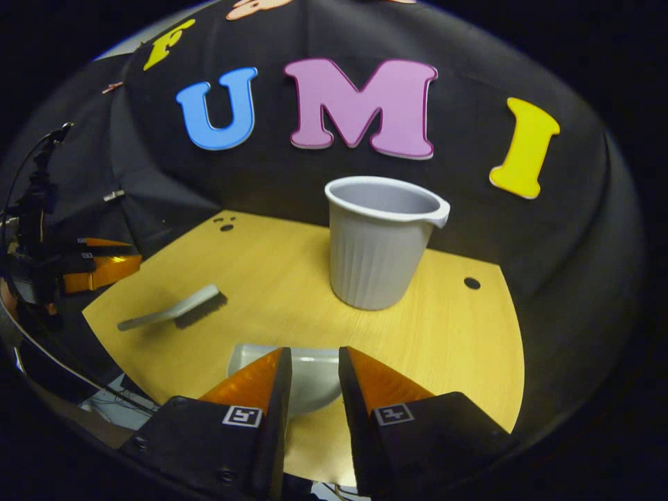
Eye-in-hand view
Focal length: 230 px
The real-world distance between the spot at (469, 209) and the spot at (141, 203) is approximately 48.5 in.
The real-world distance between the spot at (458, 191) and the spot at (219, 412) is approximately 23.5 in.
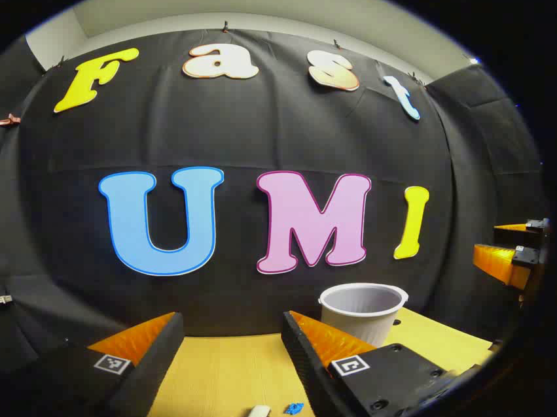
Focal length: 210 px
The real-world distance between the spot at (400, 293) and the spot at (372, 99) is approximately 28.3 in.
The real-world distance between the spot at (321, 239) and the spot at (385, 229) is approximately 10.0 in.
